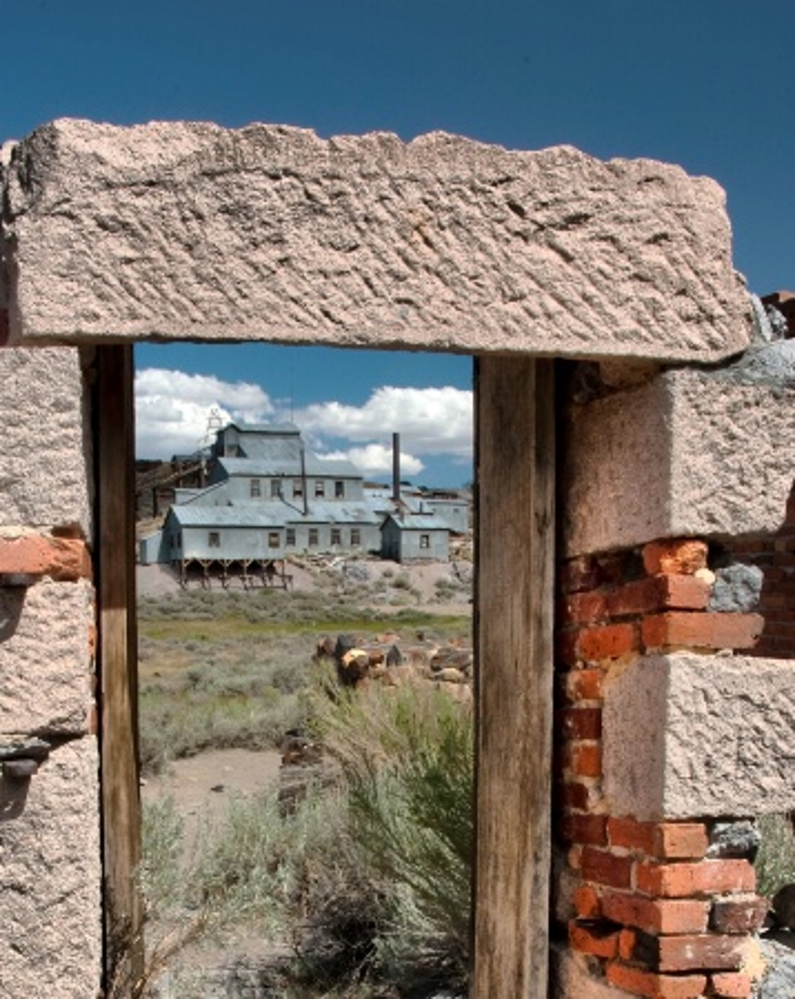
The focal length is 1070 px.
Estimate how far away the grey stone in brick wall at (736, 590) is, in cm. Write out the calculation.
Edge pixels: (711, 587), (762, 587)
Physical size ≈ 12.3 cm
Size in the image = 762 - 711 = 51 px
Distance from the camera = focal length · physical size / size in the image = 1070 · 12.3 / 51 = 258.1 cm
